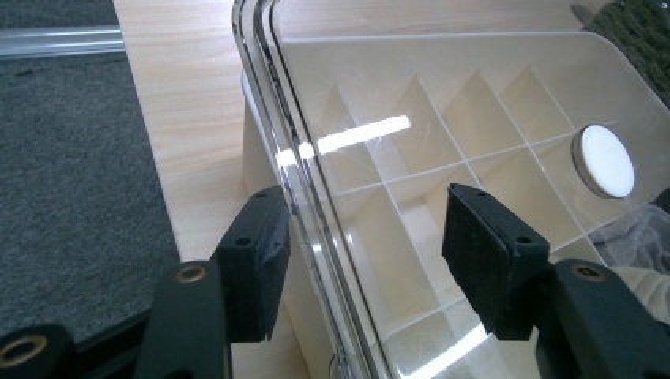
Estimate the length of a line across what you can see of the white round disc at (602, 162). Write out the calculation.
Real size ≈ 3.4 cm
Opposite edges: (585, 127), (620, 197)
Size in pixels = √((620 - 585)² + (197 - 127)²) = 78 px
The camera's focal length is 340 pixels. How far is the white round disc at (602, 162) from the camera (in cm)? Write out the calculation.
Depth = focal length × real size / size in pixels = 340 × 3.4 / 78 = 14.8 cm
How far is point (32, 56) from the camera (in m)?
0.856
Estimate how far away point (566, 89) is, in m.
0.290
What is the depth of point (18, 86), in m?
0.815
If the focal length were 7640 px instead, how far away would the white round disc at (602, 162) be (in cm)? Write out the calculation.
Depth = focal length × real size / size in pixels = 7640 × 3.4 / 78 = 333.0 cm
